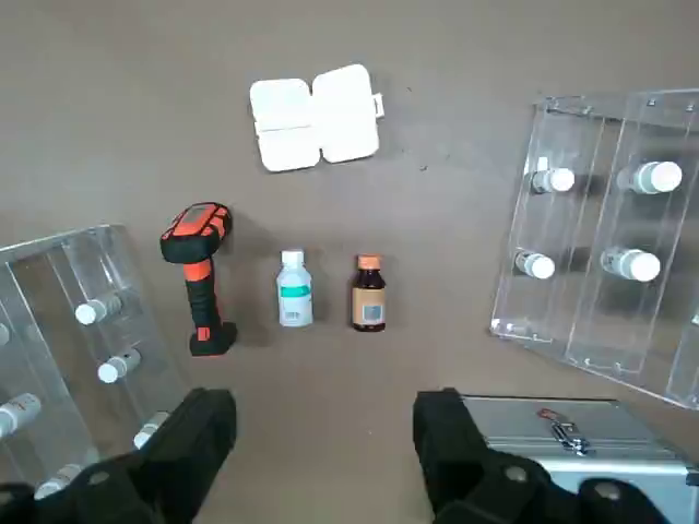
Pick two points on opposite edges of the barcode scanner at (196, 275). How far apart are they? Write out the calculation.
Real span ~ 19.6 cm
Opposite edges: (194, 204), (200, 355)
Span in pixels = sqrt((200 - 194)**2 + (355 - 204)**2) = 151 px
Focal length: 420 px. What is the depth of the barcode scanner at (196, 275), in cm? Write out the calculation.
Distance = focal length * real span / span in pixels = 420 * 19.6 / 151 = 54.5 cm
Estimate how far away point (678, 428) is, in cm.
60.4
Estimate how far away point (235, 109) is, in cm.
55.0
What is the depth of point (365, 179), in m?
0.56
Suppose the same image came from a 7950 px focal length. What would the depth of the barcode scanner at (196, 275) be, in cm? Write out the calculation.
Distance = focal length * real span / span in pixels = 7950 * 19.6 / 151 = 1031.9 cm
